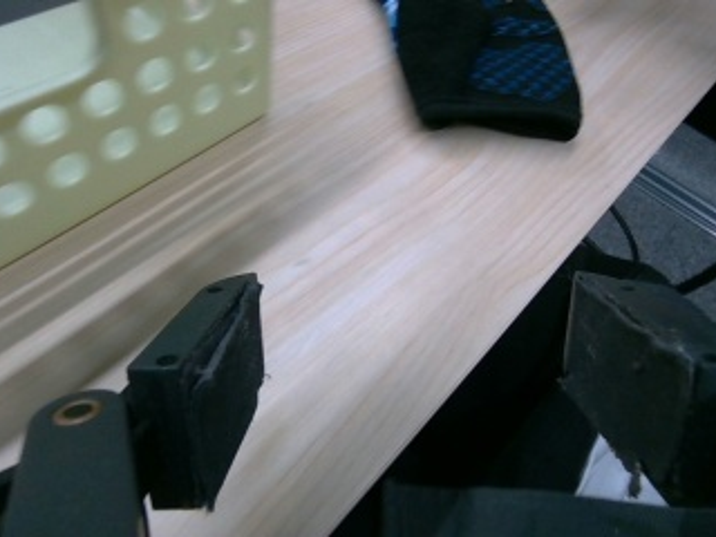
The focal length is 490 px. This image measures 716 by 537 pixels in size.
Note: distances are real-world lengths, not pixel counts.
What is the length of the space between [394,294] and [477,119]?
3.45 inches

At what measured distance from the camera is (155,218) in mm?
152

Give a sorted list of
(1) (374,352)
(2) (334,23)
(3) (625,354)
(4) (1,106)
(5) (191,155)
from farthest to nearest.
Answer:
(2) (334,23), (5) (191,155), (1) (374,352), (4) (1,106), (3) (625,354)

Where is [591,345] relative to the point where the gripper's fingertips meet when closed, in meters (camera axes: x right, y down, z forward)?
(0.028, 0.007, -0.026)

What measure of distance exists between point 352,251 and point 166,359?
0.09m

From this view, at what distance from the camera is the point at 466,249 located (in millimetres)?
162

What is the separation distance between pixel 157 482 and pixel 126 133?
0.10m

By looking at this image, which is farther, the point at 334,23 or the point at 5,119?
the point at 334,23

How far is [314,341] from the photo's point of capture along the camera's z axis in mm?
136

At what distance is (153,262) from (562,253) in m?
0.13

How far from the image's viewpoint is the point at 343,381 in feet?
0.43

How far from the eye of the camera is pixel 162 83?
135mm

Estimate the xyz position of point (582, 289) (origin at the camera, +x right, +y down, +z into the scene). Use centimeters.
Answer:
(4.2, 0.4, 9.0)

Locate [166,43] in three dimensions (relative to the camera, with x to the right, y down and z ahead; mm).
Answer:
(-49, -58, 127)

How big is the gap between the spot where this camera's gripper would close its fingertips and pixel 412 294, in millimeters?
36

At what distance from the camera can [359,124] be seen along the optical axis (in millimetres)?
189

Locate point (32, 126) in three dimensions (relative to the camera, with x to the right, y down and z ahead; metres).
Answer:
(-0.075, -0.033, 0.114)

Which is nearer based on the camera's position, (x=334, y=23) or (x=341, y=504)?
(x=341, y=504)

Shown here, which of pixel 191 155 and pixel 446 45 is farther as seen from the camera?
pixel 446 45

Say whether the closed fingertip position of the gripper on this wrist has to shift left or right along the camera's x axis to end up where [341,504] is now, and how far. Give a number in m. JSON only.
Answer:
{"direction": "left", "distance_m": 0.018}

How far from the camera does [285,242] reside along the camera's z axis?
0.15 metres

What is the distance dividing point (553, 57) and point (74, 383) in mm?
217

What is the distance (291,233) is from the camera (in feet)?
0.51

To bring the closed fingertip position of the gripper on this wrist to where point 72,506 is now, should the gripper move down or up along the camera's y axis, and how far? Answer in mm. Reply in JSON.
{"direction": "down", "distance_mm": 17}

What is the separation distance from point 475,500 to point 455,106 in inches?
6.20

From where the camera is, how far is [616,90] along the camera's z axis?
0.23 metres

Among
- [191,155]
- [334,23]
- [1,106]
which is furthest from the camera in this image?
[334,23]
